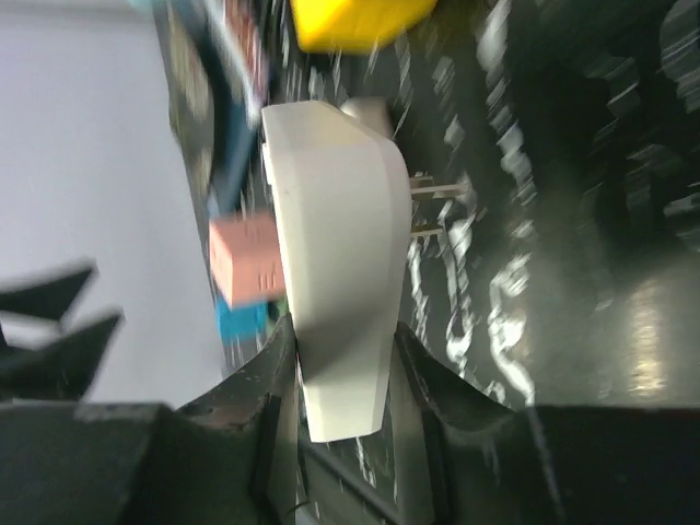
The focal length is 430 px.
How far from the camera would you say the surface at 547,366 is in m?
0.231 m.
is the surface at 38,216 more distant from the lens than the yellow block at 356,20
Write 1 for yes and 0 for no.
1
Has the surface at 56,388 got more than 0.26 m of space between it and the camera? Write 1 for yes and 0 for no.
1
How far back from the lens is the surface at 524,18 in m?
0.198 m.
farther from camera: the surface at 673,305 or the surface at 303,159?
The surface at 673,305.
